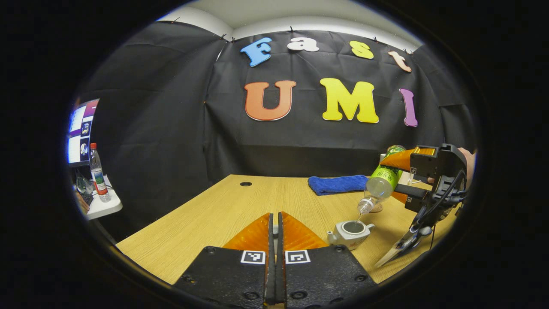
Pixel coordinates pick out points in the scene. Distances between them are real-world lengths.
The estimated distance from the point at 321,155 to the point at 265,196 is 38.4 cm.
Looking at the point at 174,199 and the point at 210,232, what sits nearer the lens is the point at 210,232.
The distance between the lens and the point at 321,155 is 68.9 cm.
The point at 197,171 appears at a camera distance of 73.0 cm.
